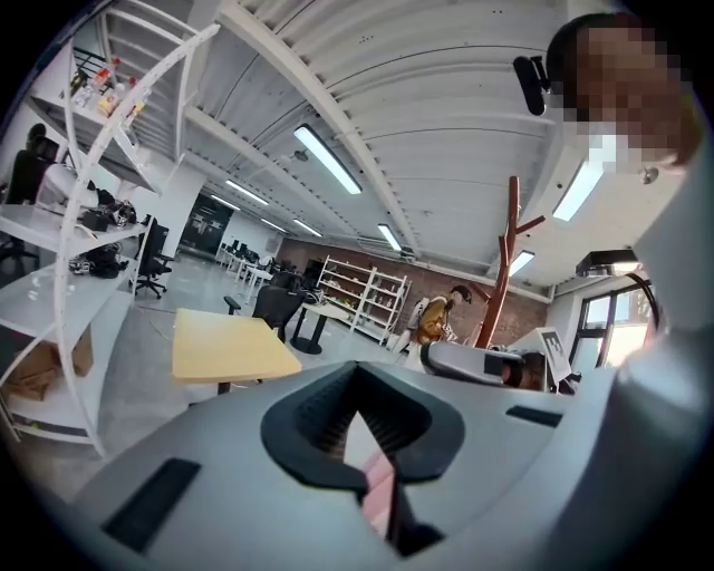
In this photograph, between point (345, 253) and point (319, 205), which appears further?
point (345, 253)

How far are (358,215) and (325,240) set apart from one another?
2.21m

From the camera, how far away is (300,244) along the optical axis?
20.407 ft

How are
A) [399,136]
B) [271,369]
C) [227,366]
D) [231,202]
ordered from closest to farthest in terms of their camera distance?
[227,366]
[271,369]
[399,136]
[231,202]

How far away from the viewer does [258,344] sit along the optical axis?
89.3 centimetres

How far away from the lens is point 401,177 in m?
2.19

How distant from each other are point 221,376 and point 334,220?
178.45 inches

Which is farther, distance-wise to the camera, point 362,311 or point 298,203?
point 362,311

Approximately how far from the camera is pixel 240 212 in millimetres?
4691

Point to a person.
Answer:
(434, 319)

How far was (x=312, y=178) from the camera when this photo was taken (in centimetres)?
297.4

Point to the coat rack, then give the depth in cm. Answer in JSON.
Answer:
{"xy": [503, 270], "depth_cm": 37.5}

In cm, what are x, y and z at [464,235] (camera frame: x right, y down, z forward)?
(217.8, -91.9, 301.1)

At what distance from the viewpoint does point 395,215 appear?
304.9 cm

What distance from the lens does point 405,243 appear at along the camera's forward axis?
176.51 inches

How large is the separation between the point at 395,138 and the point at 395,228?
8.196 ft

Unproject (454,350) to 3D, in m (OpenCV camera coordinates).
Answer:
(0.098, 0.070, 0.149)

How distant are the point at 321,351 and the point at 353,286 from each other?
282.8 cm

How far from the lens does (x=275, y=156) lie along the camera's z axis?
247.0 centimetres
